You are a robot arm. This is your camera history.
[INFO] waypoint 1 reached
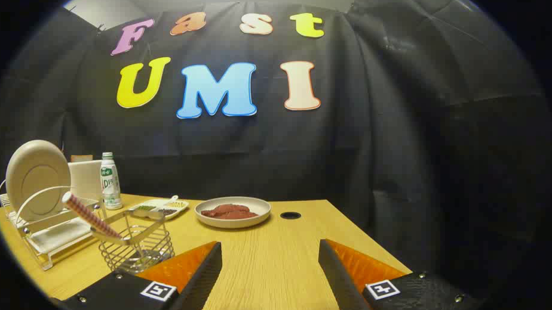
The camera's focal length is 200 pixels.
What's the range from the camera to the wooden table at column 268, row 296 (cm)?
Roughly 16.8 centimetres.
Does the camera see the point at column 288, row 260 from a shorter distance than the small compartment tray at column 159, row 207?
Yes
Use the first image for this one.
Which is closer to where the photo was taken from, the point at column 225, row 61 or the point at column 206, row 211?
Pretty sure it's the point at column 206, row 211.
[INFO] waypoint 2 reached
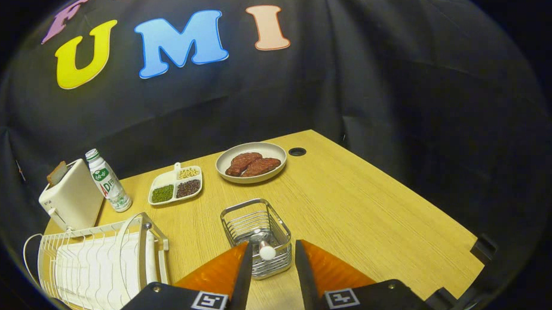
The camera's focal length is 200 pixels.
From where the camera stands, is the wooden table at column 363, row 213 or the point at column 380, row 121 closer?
The wooden table at column 363, row 213 is nearer the lens.
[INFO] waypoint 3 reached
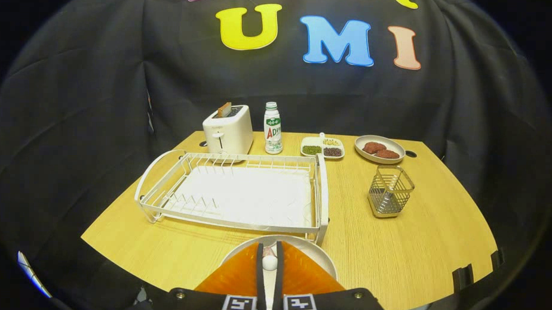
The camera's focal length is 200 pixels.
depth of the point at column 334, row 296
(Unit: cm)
That's 5.9 centimetres.
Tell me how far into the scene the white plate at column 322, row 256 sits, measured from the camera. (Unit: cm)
It's about 26.0 centimetres away.
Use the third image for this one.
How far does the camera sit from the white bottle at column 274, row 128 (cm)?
It's about 62.6 centimetres away.
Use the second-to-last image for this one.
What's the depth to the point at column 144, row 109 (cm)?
Around 58.8 centimetres.
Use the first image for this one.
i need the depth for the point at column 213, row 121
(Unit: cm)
78.0 centimetres or so.
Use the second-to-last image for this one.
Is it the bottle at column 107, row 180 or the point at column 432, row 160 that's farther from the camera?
The point at column 432, row 160 is more distant.
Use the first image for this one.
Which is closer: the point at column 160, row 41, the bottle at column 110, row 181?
the bottle at column 110, row 181
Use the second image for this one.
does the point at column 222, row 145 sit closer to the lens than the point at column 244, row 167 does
No
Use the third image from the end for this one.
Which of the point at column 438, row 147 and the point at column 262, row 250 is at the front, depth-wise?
Pretty sure it's the point at column 262, row 250.
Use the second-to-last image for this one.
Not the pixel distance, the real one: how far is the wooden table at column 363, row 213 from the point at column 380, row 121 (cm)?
roughly 61.1 centimetres
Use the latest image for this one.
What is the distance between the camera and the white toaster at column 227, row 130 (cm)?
It's roughly 55.6 centimetres from the lens.
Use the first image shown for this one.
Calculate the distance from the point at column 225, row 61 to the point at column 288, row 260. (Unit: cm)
Looks like 92.2 centimetres.
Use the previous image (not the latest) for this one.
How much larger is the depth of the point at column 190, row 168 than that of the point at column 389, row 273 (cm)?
My estimate is 35.7 centimetres.
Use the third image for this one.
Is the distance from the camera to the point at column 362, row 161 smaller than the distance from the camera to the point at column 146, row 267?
No
